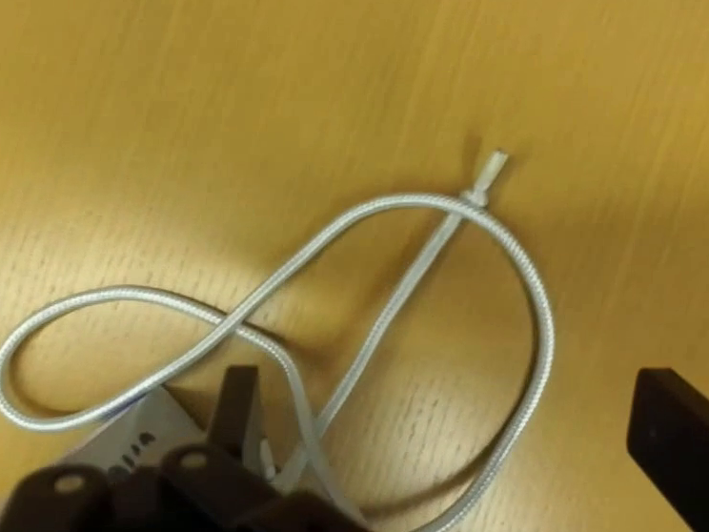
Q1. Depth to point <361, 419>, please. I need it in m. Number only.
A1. 0.288

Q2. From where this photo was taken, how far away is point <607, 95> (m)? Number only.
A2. 0.295

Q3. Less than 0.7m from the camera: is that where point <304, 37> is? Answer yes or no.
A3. Yes.

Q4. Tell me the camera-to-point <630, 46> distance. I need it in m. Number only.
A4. 0.296

